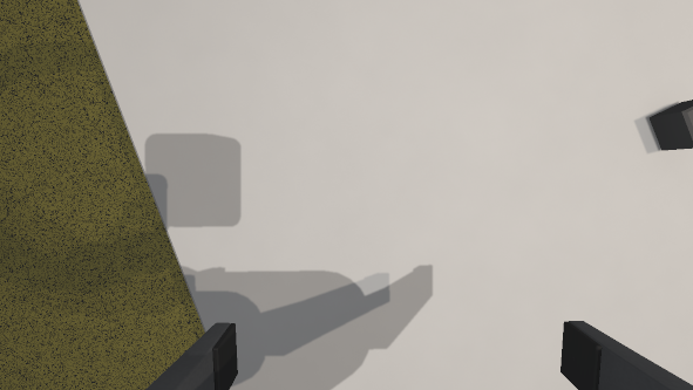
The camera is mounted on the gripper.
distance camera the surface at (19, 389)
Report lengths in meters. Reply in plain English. Seen from the camera, the surface at (19, 389) lies at a depth of 1.087 m.
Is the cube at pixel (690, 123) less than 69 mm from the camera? no
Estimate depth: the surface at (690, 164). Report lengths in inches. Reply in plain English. The range from the camera to the surface at (690, 164) is 7.7 in.
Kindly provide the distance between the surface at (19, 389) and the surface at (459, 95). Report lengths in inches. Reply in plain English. The distance from the surface at (19, 389) to the surface at (459, 95) is 63.3 in.
